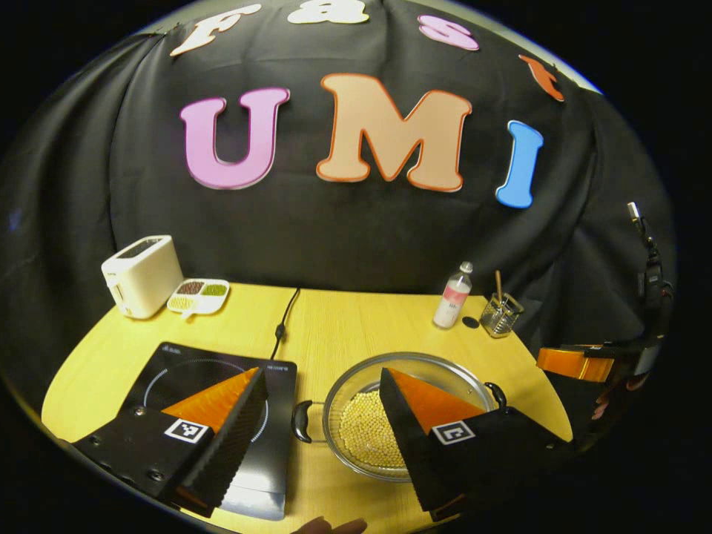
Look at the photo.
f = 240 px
<question>Is the bench at column 354, row 318 more in the foreground than the induction cooktop at column 176, row 363? (Y/N)</question>
<answer>N</answer>
<question>How far away from the viewer does point column 376, row 312 sit?</question>
<answer>about 0.596 metres</answer>
<question>Which of point column 492, row 231 and point column 255, row 185 is at the greater distance from the camera?</question>
<answer>point column 492, row 231</answer>
<question>If I'm looking through this camera, how far away is point column 158, row 414?</question>
<answer>about 0.055 metres</answer>
<question>What's the depth to point column 202, row 332?</question>
<answer>about 0.418 metres</answer>
<question>Measure how far the induction cooktop at column 176, row 363 and the bench at column 354, row 318 are from each other.</question>
<answer>about 0.407 metres</answer>
<question>what is distance of point column 169, row 137 to the camera</question>
<answer>about 0.396 metres</answer>
